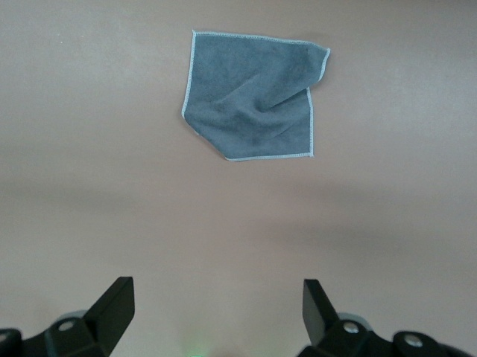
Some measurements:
(1) The towel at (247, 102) — left of the gripper or not? Return a boolean.
Solution: false
(2) Would moving the gripper 20 cm in its pointing direction leave it still before the towel? Return a boolean.
Solution: true
